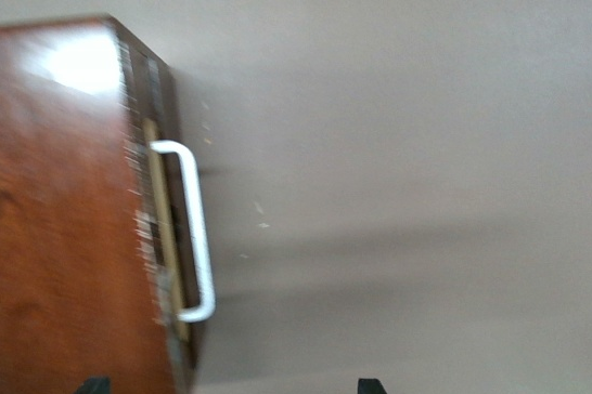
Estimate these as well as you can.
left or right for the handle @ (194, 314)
left

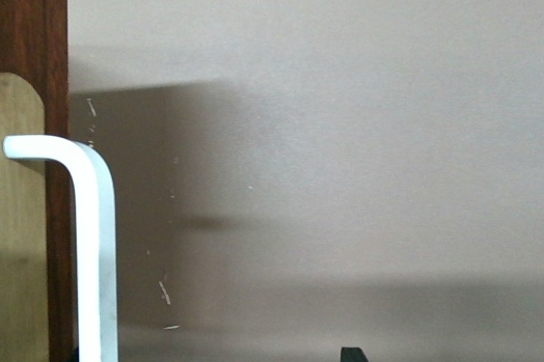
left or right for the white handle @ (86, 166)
left

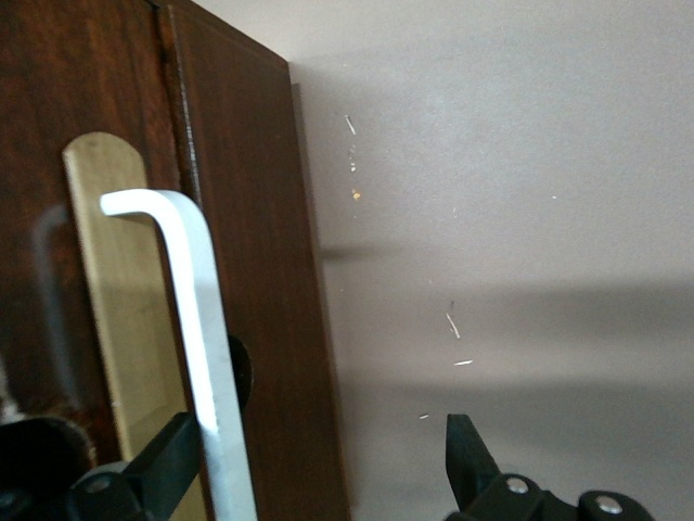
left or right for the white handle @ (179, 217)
left

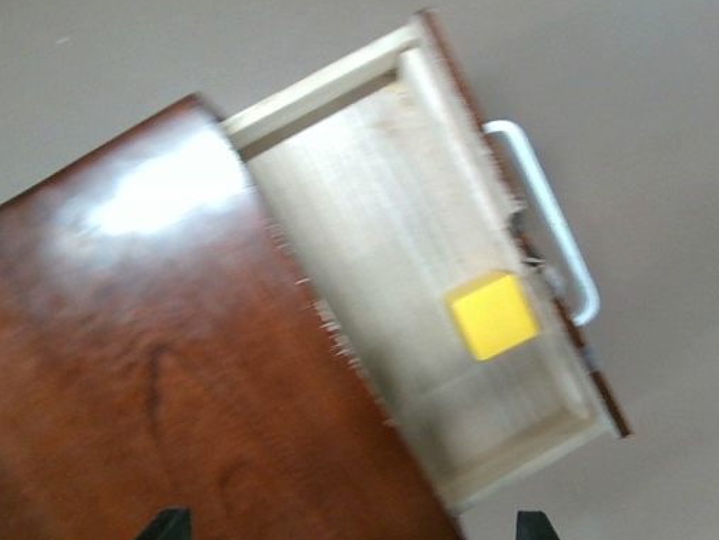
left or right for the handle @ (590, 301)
right

